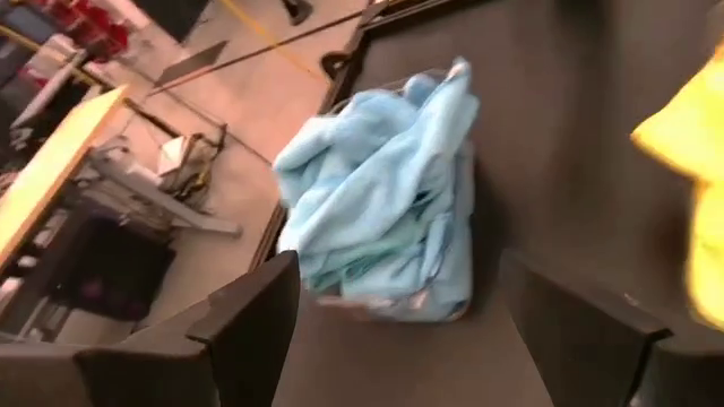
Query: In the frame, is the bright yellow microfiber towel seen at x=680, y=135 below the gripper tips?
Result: no
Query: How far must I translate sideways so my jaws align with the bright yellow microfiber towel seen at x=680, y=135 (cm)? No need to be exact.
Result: right by 19 cm
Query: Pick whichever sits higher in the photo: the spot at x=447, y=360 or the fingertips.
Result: the fingertips
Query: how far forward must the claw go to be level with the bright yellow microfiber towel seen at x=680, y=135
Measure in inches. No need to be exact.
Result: ~5 in
